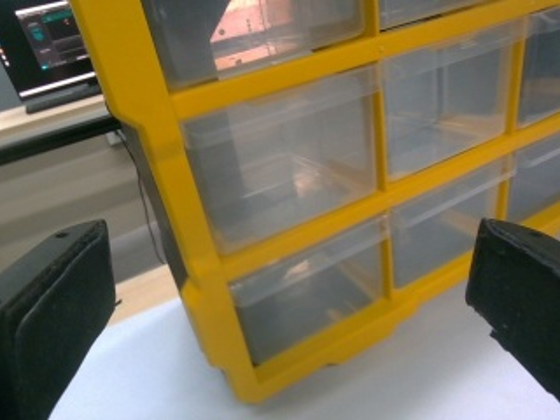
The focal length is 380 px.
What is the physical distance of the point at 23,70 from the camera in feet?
4.109

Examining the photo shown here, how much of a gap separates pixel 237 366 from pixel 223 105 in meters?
0.160

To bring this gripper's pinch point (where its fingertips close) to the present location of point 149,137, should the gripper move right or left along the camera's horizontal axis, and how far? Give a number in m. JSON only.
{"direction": "left", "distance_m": 0.057}

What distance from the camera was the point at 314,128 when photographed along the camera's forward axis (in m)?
0.212

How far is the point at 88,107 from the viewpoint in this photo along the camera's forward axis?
1142 millimetres

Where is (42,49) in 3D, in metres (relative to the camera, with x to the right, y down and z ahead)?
(-0.829, -0.561, 1.259)

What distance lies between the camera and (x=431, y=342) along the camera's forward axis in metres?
0.289

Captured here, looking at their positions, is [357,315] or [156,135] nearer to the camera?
[156,135]

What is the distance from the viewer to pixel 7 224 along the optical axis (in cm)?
115.3

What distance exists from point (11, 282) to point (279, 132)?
15.6cm

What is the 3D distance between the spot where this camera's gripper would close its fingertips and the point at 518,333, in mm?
61

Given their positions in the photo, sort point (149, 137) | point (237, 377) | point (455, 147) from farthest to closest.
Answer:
point (455, 147)
point (237, 377)
point (149, 137)

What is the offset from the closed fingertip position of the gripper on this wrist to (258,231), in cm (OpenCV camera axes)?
(-1.4, 0.5, 10.5)

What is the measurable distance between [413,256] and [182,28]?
0.231 meters

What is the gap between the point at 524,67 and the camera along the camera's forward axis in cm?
27.4

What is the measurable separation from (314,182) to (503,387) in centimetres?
18.0

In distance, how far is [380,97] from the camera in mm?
221

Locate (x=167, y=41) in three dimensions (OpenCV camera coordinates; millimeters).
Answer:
(-49, -74, 162)

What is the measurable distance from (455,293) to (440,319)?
0.110 ft

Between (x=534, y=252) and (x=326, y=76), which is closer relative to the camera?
(x=534, y=252)

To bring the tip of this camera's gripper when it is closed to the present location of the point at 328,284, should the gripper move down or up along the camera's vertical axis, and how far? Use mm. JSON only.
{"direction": "down", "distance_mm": 45}

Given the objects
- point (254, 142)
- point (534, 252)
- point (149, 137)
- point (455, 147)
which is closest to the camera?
point (534, 252)

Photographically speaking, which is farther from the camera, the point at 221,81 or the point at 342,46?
the point at 342,46

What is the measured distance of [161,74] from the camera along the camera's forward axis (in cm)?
15.3

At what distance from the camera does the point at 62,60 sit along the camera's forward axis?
4.271 feet

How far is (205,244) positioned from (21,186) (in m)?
1.223

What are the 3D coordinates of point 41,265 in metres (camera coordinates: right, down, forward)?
(-0.045, 0.010, 0.068)
